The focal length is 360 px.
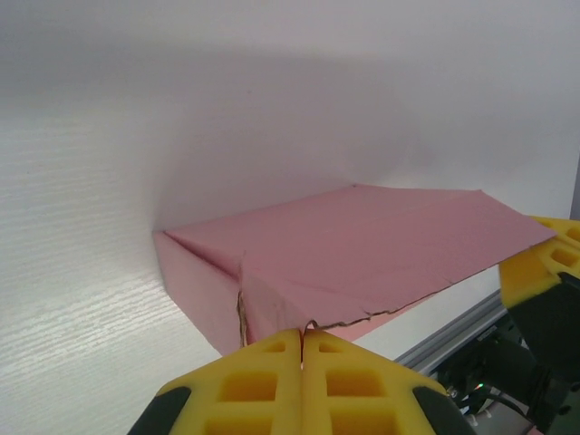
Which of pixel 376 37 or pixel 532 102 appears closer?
pixel 376 37

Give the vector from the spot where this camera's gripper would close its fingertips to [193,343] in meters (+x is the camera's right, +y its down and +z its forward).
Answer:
(-0.060, 0.043, 0.125)

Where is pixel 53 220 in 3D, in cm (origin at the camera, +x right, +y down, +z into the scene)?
(-10.8, 0.1, 16.4)

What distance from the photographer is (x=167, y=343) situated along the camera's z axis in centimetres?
20.8

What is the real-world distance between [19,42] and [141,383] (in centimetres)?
18.1

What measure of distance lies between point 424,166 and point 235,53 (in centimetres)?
19.6

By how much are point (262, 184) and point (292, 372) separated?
0.537 ft

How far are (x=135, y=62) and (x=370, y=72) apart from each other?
0.161 meters

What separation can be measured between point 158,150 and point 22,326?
105 mm

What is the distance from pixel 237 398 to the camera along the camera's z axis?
0.070 m

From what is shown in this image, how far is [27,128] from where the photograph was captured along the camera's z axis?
15.1 cm

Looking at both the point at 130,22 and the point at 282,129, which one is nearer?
the point at 130,22

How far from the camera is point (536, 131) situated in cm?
42.5

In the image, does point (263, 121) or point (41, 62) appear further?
point (263, 121)

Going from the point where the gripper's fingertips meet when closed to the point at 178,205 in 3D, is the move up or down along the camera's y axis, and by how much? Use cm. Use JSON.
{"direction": "up", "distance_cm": 4.1}

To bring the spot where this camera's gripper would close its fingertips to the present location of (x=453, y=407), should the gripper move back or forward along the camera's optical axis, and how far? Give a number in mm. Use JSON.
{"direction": "back", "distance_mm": 36}

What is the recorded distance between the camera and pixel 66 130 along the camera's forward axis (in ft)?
0.523

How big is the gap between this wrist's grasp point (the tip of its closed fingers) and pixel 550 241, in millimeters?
116

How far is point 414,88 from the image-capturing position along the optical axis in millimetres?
286

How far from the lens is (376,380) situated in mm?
68

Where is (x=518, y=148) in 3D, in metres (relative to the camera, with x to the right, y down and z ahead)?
(0.268, -0.080, 0.408)

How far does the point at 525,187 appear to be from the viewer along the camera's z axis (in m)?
0.439

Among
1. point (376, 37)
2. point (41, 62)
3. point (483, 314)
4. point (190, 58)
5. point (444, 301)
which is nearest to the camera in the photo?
point (41, 62)

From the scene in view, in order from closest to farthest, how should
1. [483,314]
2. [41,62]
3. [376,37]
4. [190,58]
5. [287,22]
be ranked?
[41,62] < [190,58] < [287,22] < [376,37] < [483,314]

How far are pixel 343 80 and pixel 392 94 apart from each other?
5.2 cm

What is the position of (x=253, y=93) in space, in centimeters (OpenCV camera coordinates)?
(-2.0, -7.2, 20.7)

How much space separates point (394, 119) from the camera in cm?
28.0
